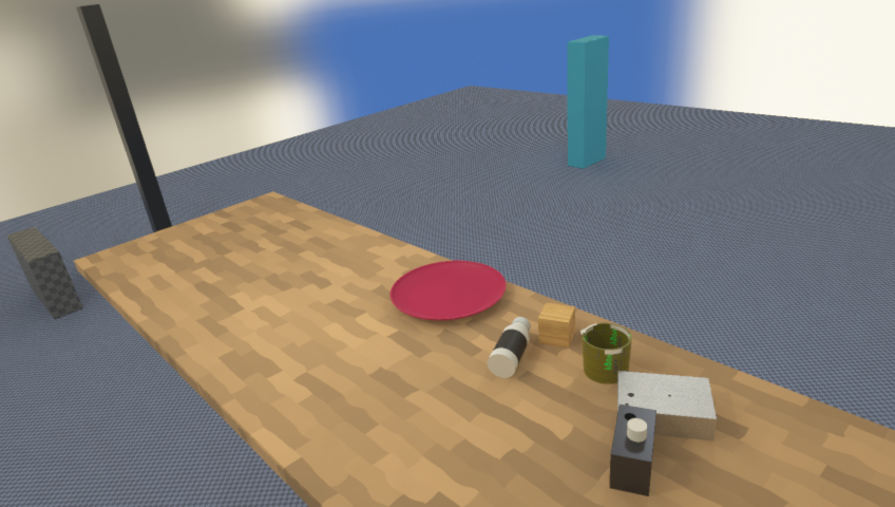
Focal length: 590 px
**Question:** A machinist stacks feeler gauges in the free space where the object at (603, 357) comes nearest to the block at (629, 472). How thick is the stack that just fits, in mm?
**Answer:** 100mm

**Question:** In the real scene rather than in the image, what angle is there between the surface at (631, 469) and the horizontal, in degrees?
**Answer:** 90°

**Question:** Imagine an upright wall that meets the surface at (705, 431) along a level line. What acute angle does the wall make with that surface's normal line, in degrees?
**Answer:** 90°

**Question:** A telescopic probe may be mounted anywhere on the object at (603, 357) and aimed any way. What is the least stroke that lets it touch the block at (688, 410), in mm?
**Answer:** 14mm

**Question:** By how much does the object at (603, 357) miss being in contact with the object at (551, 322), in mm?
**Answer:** 41mm

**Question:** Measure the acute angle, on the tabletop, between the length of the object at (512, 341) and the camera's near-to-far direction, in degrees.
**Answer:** 25°

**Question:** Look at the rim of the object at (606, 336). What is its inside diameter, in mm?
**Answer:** 63mm

